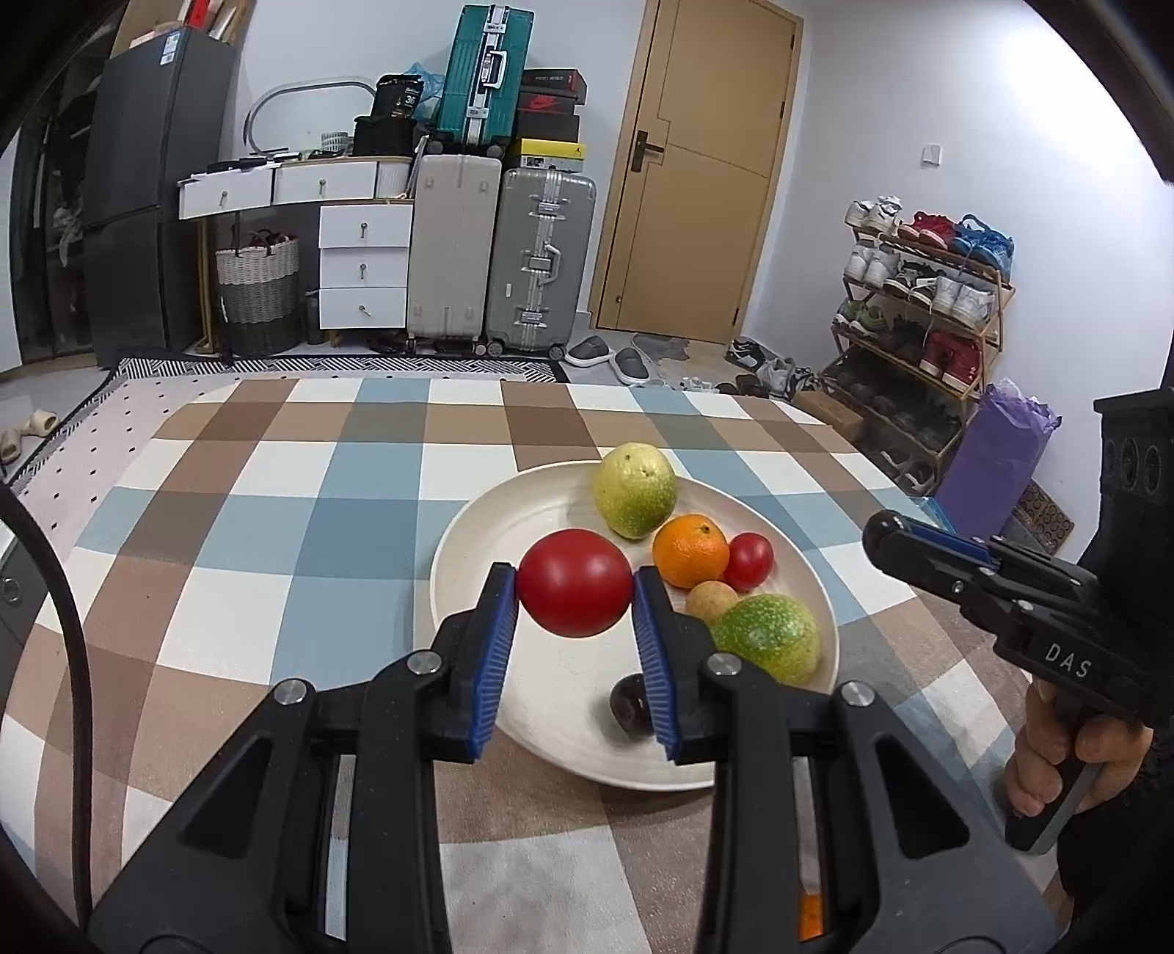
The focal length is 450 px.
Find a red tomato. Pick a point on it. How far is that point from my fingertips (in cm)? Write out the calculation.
Where the fingertips would meet: at (573, 576), depth ~ 13.1 cm
Red tomato: at (572, 577), depth ~ 11.0 cm
Forward = object depth - fingertip depth = 11.0 - 13.1 = -2.1 cm
Right of the fingertips ~ 0.0 cm
Down from the fingertips ~ -0.5 cm
Distance = sqrt(forward**2 + right**2 + down**2) = sqrt((-2.1)**2 + 0.0**2 + (-0.5)**2) = 2.2 cm
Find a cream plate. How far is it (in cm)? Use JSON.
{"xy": [556, 713], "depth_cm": 16.0}
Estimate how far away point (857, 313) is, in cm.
142.1
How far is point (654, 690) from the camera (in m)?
0.09
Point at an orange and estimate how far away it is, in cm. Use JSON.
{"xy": [690, 551], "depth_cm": 21.4}
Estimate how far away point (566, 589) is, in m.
0.11
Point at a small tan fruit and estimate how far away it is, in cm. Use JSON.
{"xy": [711, 597], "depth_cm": 19.7}
